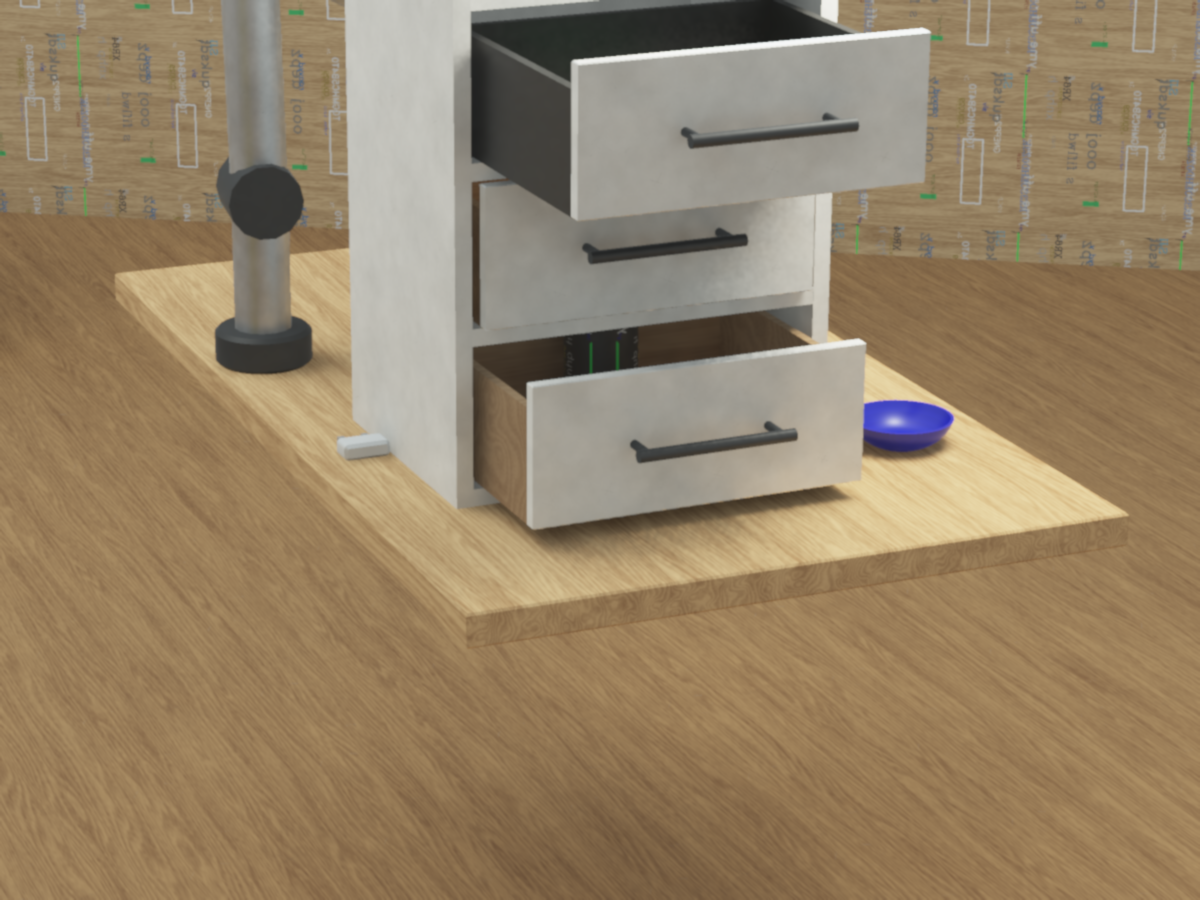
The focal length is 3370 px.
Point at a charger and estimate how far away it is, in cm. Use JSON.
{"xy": [363, 446], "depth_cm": 294.9}
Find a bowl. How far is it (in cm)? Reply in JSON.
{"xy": [904, 424], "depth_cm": 302.9}
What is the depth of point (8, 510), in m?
4.64
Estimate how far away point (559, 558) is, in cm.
273.1
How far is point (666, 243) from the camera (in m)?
2.79
